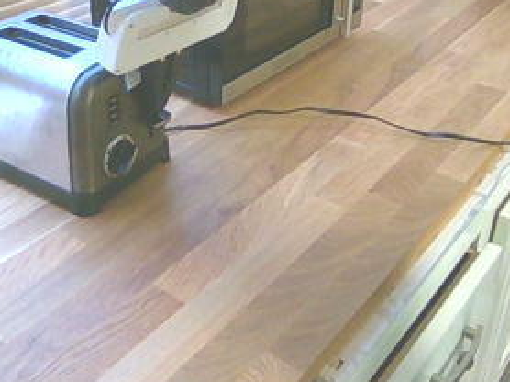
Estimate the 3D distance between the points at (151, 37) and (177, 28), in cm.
4.1
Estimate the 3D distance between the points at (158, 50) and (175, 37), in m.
0.03
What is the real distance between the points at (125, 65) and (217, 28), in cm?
15.3
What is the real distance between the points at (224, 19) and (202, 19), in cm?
4.5
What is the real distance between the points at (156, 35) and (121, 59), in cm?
5.3
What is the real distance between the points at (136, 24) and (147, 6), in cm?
2.5
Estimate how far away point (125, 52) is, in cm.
80.4
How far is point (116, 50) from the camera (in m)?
0.79
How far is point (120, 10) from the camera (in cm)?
78.3
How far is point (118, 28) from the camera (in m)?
0.79
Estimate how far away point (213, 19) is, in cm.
90.1
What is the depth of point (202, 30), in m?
0.90
